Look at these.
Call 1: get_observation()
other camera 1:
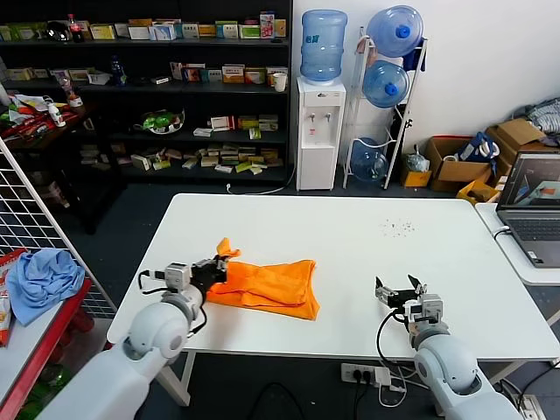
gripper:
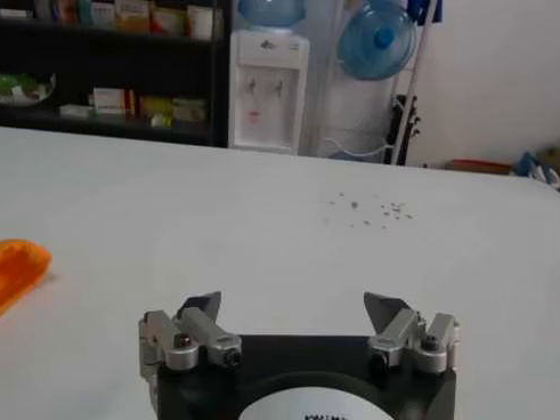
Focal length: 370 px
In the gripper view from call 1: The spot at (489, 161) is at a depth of 1.99 m.
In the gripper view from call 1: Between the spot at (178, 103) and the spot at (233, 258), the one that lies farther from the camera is the spot at (178, 103).
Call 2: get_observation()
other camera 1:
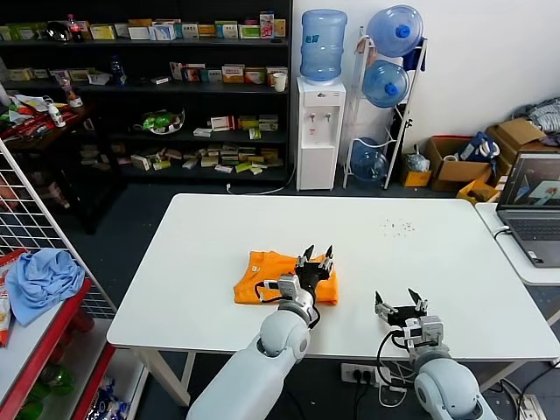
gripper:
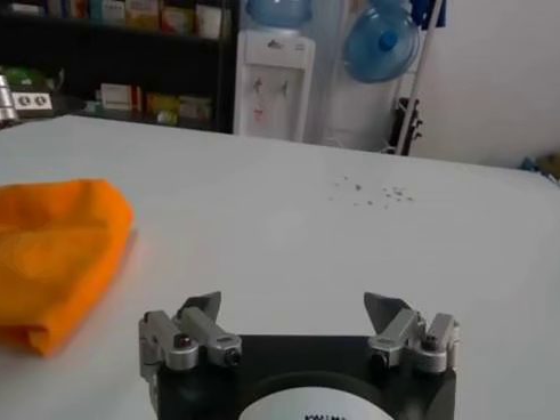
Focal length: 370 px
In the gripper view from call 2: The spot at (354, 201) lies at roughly 0.48 m from the camera.
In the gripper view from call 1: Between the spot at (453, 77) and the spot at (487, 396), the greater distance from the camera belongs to the spot at (453, 77).
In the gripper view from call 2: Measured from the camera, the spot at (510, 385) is 0.26 m away.
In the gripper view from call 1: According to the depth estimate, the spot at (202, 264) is 0.36 m from the camera.
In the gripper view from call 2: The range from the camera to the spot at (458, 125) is 1.92 m.
